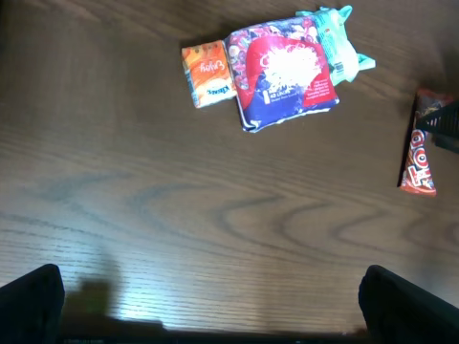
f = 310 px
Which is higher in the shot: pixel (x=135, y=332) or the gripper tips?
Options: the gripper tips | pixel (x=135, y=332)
the gripper tips
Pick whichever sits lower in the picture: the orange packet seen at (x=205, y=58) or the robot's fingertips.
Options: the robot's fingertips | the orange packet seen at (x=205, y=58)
the robot's fingertips
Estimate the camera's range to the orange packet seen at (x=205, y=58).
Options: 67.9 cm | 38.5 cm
38.5 cm
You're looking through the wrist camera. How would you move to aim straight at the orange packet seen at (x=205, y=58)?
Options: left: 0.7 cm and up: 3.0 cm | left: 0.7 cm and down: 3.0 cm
left: 0.7 cm and up: 3.0 cm
